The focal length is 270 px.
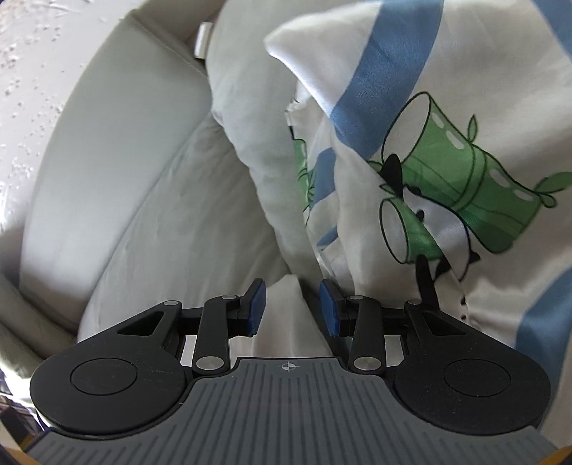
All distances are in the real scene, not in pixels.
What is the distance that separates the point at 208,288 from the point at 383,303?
17.4 cm

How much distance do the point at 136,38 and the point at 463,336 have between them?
42.1 cm

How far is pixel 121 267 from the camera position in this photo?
0.364m

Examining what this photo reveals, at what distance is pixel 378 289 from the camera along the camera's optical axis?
9.7 centimetres

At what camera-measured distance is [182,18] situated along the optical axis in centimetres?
25.3

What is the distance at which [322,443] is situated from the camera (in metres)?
0.035

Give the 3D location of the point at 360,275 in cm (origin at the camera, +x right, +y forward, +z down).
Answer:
(2.6, 10.1, 1.7)

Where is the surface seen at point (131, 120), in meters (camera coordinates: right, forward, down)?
(-0.227, 0.299, -0.154)

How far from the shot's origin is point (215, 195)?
0.262 meters

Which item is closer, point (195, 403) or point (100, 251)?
point (195, 403)

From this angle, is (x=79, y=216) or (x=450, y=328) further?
(x=79, y=216)

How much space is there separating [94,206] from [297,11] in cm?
41.7

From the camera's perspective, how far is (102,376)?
44 millimetres

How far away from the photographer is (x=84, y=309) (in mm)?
506

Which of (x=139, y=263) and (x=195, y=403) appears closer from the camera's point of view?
(x=195, y=403)

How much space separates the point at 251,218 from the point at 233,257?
3.6 cm

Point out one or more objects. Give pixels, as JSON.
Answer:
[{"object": "side cushion", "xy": [247, 118]}, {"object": "panda-print fabric", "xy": [447, 179]}]

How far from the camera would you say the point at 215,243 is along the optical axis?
0.784ft
